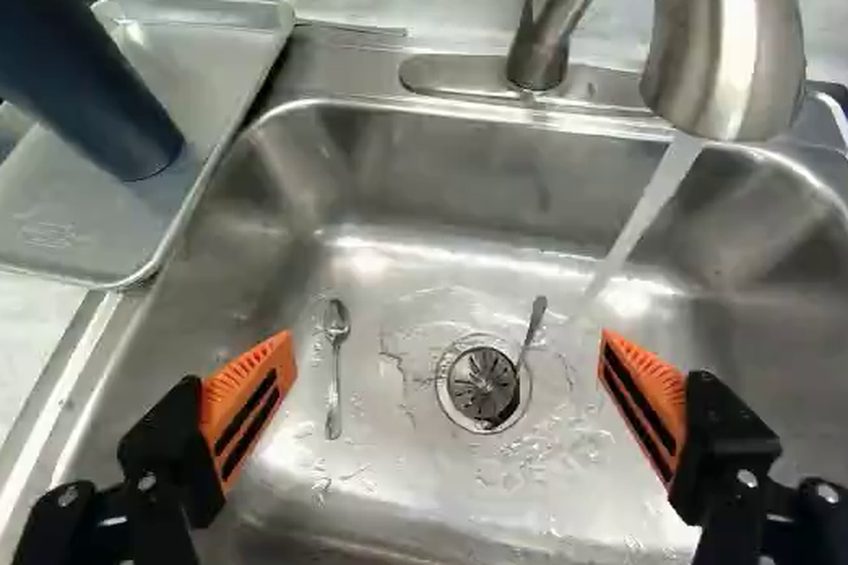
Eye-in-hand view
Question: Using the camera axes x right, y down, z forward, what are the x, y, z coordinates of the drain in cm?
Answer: (4.5, 16.3, 45.9)

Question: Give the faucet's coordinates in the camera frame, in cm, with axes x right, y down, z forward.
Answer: (9.3, -5.8, 12.6)

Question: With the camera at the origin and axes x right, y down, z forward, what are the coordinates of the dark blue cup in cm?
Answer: (-23.9, -12.6, 21.6)

